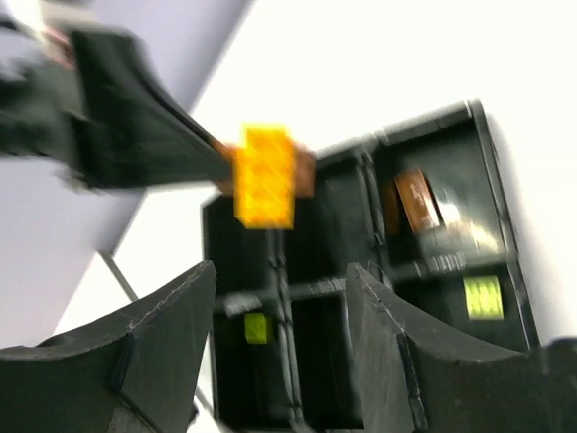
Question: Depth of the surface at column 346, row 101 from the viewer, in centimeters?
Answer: about 53.2 cm

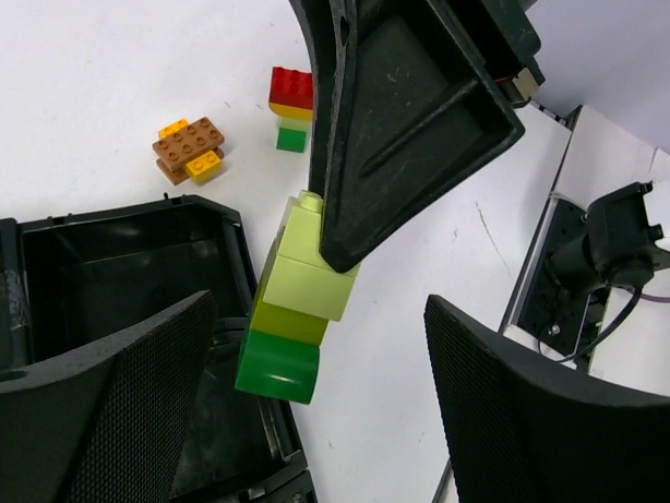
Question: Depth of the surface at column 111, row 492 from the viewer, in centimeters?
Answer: about 8.5 cm

